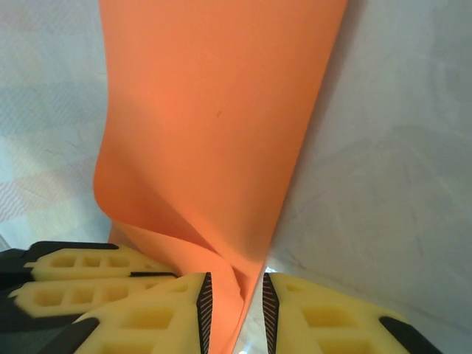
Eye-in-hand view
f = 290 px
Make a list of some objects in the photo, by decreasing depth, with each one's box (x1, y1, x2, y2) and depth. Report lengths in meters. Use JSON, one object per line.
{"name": "checkered cloth", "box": [0, 0, 109, 250], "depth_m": 0.164}
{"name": "orange paper sheet", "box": [94, 0, 347, 353], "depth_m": 0.093}

